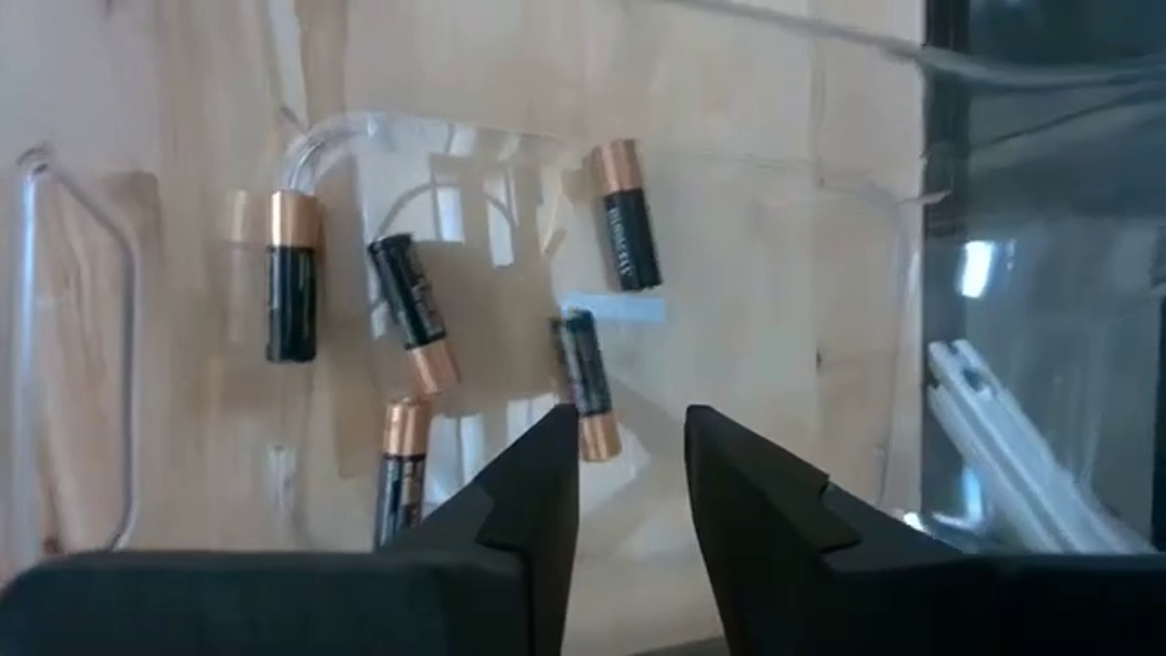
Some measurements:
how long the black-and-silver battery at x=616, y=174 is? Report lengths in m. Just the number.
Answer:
0.052
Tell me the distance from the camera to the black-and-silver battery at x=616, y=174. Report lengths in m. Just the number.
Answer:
0.207
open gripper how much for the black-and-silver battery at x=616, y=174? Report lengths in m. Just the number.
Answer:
0.015
